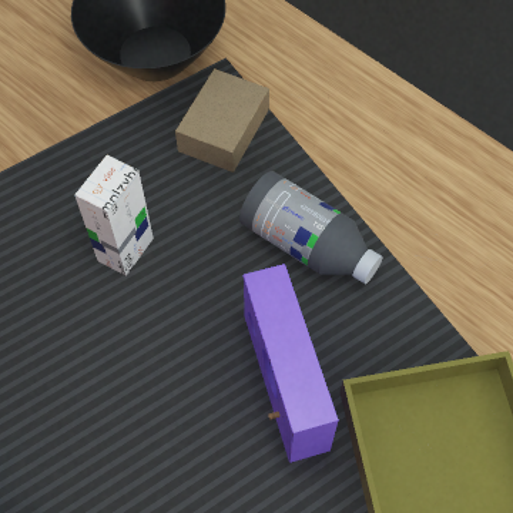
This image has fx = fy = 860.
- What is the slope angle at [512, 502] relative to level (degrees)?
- Approx. 0 deg.
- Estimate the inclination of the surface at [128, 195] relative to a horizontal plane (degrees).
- Approx. 89 deg.
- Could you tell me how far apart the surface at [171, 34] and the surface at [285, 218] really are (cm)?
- Approx. 30.1cm.
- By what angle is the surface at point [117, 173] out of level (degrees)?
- Approx. 0 deg.
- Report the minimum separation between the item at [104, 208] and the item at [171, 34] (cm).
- Approx. 13.9cm.
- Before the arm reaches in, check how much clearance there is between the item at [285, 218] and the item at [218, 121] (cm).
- Approx. 4.9cm.
